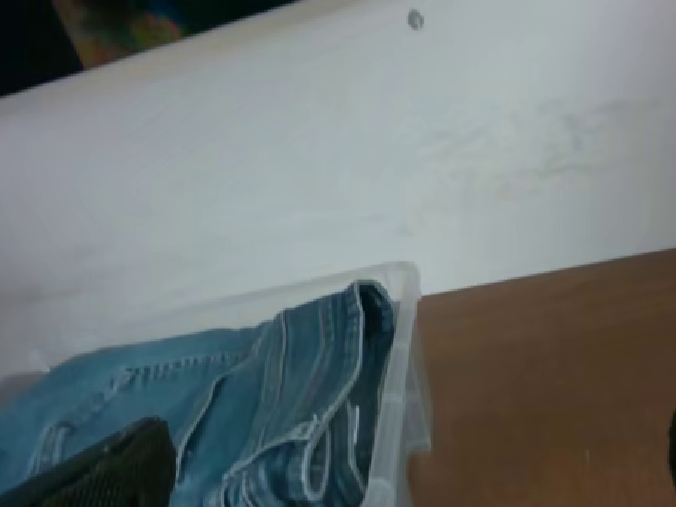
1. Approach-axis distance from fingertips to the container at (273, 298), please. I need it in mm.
The container at (273, 298) is 316 millimeters ahead.
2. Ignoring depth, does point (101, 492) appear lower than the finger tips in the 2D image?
Yes.
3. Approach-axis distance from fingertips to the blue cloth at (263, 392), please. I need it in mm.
The blue cloth at (263, 392) is 199 millimeters ahead.
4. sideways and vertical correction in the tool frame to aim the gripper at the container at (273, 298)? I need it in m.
Aligning the claw with the container at (273, 298) in the gripper's frame takes 0.120 meters to the left and 0.140 meters down.
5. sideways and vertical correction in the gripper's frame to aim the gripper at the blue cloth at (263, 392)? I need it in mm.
The gripper should go 99 millimeters to the left and 152 millimeters down.
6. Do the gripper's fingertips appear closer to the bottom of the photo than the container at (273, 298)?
Yes.
